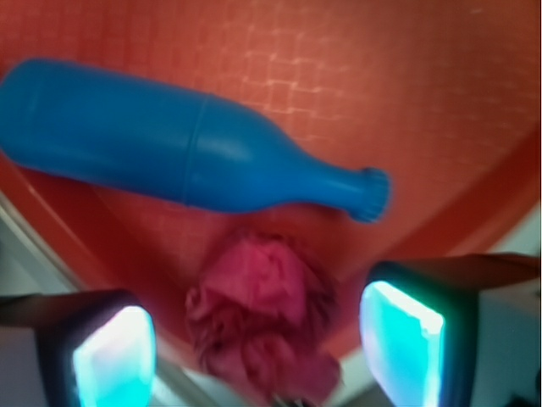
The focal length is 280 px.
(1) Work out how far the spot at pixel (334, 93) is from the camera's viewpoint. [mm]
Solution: Roughly 98 millimeters.
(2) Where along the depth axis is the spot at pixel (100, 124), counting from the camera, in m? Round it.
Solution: The spot at pixel (100, 124) sits about 0.06 meters away.
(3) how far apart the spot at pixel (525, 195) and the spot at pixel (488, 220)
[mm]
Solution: My estimate is 17 millimeters.
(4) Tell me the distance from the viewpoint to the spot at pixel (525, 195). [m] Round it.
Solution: 0.09 meters from the camera.
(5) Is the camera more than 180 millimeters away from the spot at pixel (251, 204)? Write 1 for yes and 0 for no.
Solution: 0
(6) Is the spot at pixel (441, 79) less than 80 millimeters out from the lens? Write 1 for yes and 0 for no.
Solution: 0
